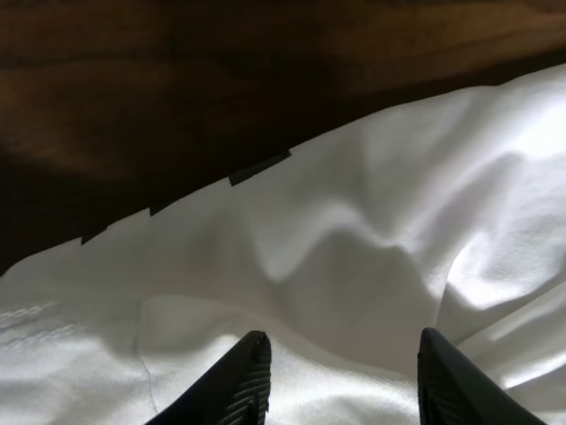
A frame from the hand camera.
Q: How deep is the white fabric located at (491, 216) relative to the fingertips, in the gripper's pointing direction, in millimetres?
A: 46
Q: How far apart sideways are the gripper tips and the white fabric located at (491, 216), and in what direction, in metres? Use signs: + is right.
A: 0.054
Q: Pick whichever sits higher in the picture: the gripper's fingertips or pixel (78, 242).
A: pixel (78, 242)
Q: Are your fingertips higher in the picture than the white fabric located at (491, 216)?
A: no
